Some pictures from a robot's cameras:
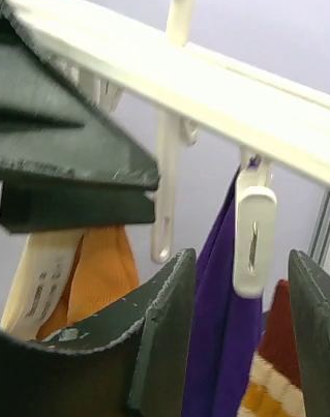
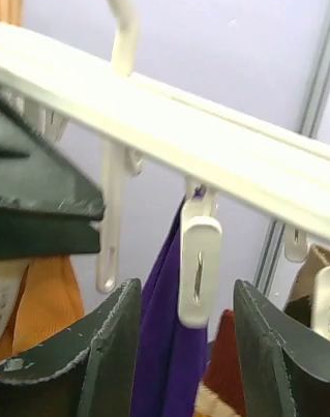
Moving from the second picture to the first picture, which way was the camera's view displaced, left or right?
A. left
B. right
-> A
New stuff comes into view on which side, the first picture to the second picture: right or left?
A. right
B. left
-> A
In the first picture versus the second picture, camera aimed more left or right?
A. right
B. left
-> B
